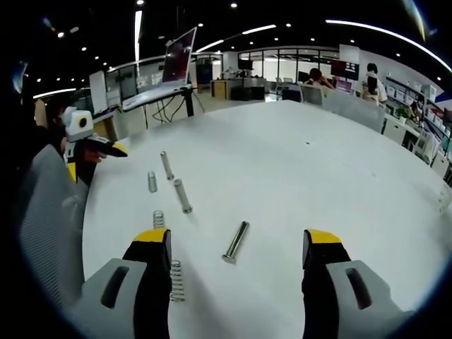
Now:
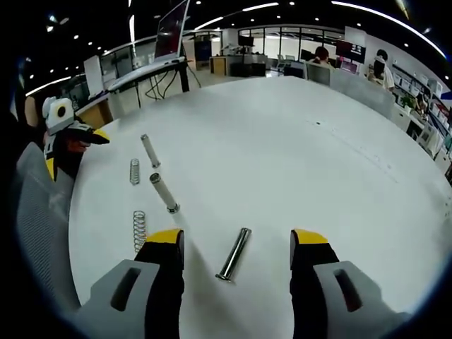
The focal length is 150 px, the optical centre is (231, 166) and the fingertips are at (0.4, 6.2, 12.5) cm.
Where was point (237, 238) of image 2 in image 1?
[239, 228]
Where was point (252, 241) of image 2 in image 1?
[251, 231]
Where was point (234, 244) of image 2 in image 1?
[236, 233]
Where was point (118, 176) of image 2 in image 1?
[135, 185]
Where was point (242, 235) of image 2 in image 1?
[243, 227]
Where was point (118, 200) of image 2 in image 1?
[137, 204]
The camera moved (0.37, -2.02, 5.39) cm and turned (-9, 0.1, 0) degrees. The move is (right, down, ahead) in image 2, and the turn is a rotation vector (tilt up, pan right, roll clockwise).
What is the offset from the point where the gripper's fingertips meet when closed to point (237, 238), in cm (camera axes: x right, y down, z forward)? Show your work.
In image 1: (239, 228)
Lens distortion: small
With the camera's turn undone = (239, 228) rotated by (9, -0.1, 0) degrees = (238, 202)
Disparity in y = 202 − 238 = -36 px
Pixels from centre = 202 − 166 = 36 px
Depth = (focal length × move down − pixels from centre × move ahead) / disparity = (150 × (-2.02) − 36 × 5.39) / (-36) = (-303 − 194.04) / (-36) = -497.04 / (-36) = 13.8 cm
Right of the camera ≈ 0.6 cm
Down from the camera ≈ 7.2 cm
Offset = (right, down, depth) − fingertips = (0.6, 7.2, 13.8) − (0.4, 6.2, 12.5) = (0.2, 1.0, 1.3) cm
If I closed now, would that point be between the fingertips? maybe
